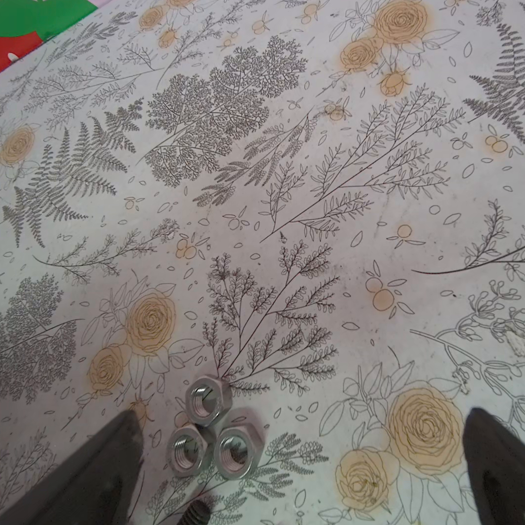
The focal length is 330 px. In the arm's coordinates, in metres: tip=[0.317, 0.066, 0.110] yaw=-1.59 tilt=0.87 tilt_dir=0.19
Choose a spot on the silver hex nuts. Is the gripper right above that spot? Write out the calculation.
Silver hex nuts: at (208, 404)
Going straight down, the gripper lands at: (347, 409)
Gap right in the picture ≈ -0.084 m
Gap up in the picture ≈ 0.001 m
Picture right, in the arm's axes = (cos(yaw), sin(yaw)) = (cos(-1.59), sin(-1.59)) = (-0.019, -1.000)
Picture up, in the arm's axes = (-sin(yaw), cos(yaw)) = (1.000, -0.019)
Move = gap right · picture right + gap up · picture up = -0.084 · (-0.019, -1.000) + 0.001 · (1.000, -0.019) = (0.003, 0.084) m
Goal = tip + move = (0.317, 0.066) + (0.003, 0.084) = (0.320, 0.150) m
Length of the move = √(0.003² + 0.084²) = 0.084 m
Lined up (within 0.02 m)? 0.084 ≥ 0.02, so no
